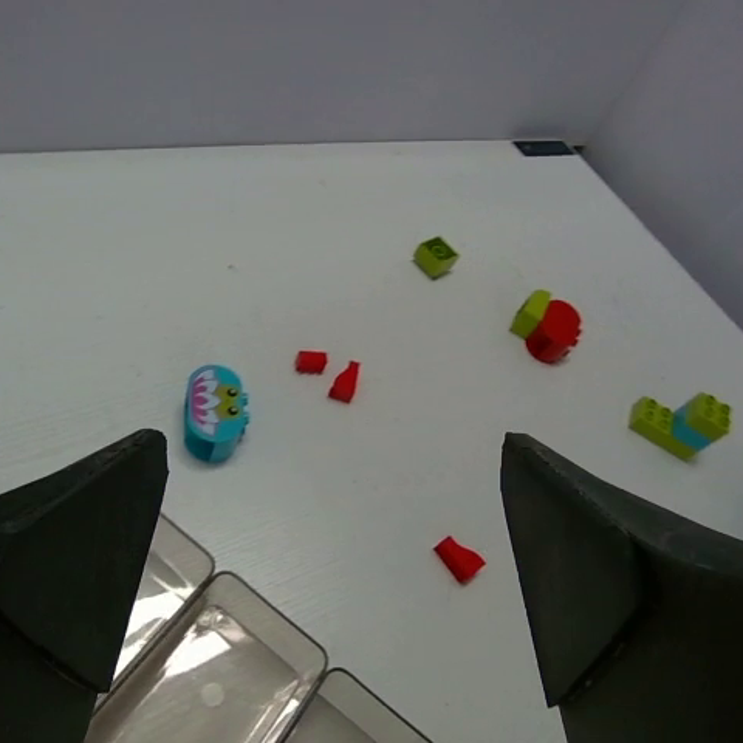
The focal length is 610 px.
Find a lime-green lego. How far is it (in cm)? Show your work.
Pixel: (434, 256)
Edge pixels: (422, 243), (449, 270)
Span in pixels = sqrt((449 - 422)^2 + (270 - 243)^2) = 38 px
Physical span ≈ 3.9 cm
Distance = focal length * physical span / span in pixels = 610 * 3.9 / 38 = 62.6 cm
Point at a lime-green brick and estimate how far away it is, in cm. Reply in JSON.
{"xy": [706, 414], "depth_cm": 54.2}
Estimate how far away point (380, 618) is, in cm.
40.5
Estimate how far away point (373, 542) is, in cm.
43.5
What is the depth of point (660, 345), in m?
0.68
